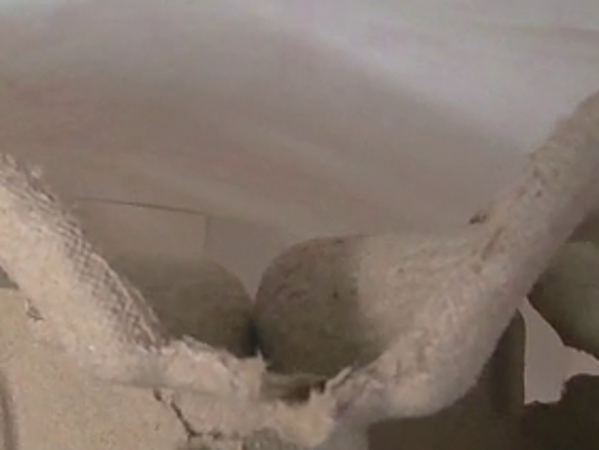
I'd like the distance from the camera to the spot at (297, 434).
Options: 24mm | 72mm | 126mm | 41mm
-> 72mm
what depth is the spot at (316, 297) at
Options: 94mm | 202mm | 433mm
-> 94mm
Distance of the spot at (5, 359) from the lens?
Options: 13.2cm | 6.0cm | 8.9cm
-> 13.2cm
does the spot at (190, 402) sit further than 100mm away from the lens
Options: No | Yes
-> No
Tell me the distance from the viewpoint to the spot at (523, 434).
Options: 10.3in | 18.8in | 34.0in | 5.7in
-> 5.7in
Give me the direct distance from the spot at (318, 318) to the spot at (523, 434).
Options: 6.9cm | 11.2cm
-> 6.9cm
